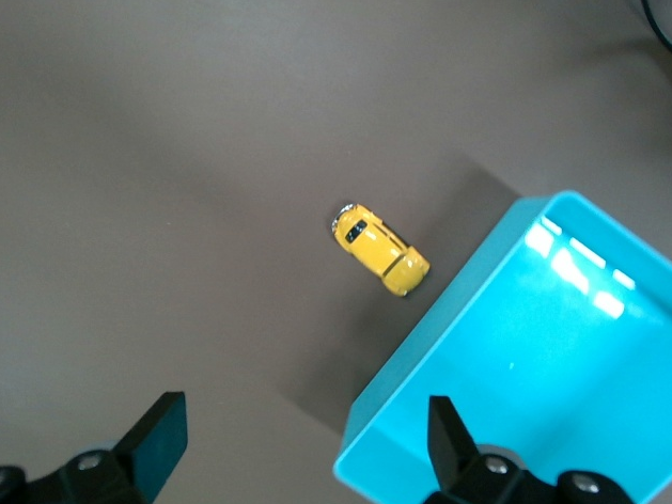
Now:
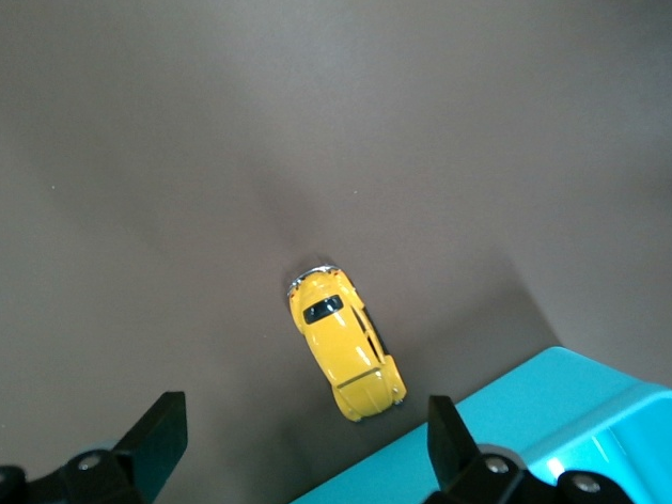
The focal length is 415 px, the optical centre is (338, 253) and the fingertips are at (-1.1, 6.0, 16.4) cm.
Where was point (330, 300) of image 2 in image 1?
[358, 224]
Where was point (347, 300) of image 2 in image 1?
[369, 220]
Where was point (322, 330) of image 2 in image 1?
[360, 245]
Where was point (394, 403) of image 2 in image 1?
[424, 274]
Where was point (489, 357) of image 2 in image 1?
[477, 223]
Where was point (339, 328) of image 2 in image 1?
[371, 240]
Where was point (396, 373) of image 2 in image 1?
[419, 255]
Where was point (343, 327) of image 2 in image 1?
[373, 238]
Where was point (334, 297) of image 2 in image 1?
[360, 221]
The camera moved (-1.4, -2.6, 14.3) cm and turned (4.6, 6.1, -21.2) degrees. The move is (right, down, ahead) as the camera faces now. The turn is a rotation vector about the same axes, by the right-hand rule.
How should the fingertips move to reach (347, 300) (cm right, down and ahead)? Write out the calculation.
Same point in image 1: (369, 220)
Lens distortion: small
With the camera's turn undone = (369, 220) rotated by (-4.6, -6.1, 21.2) degrees = (329, 258)
Parallax in y = 258 − 300 = -42 px
Pixels from centre = 258 − 253 = 5 px
Depth = (focal length × move down − pixels from centre × move ahead) / parallax = (415 × (-2.6) − 5 × 14.3) / (-42) = (-1079 − 71.5) / (-42) = -1150.5 / (-42) = 27.4 cm
Right of the camera = (x − centre x) × depth / focal length = (347 − 338) × 27.4 / 415 = 0.6 cm
Down from the camera = (y − centre y) × depth / focal length = (300 − 253) × 27.4 / 415 = 3.1 cm
Offset = (right, down, depth) − fingertips = (0.6, 3.1, 27.4) − (-1.1, 6.0, 16.4) = (1.7, -2.9, 11.0) cm
Would closing now pinch that exact spot? no
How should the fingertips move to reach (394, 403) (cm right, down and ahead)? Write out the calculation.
Same point in image 1: (424, 274)
Lens distortion: small
With the camera's turn undone = (424, 274) rotated by (-4.6, -6.1, 21.2) degrees = (361, 328)
Parallax in y = 328 − 403 = -75 px
Pixels from centre = 328 − 253 = 75 px
Depth = (focal length × move down − pixels from centre × move ahead) / parallax = (415 × (-2.6) − 75 × 14.3) / (-75) = (-1079 − 1072.5) / (-75) = -2151.5 / (-75) = 28.7 cm
Right of the camera = (x − centre x) × depth / focal length = (394 − 338) × 28.7 / 415 = 3.9 cm
Down from the camera = (y − centre y) × depth / focal length = (403 − 253) × 28.7 / 415 = 10.4 cm
Offset = (right, down, depth) − fingertips = (3.9, 10.4, 28.7) − (-1.1, 6.0, 16.4) = (5.0, 4.4, 12.3) cm
Would closing now pinch that exact spot? no
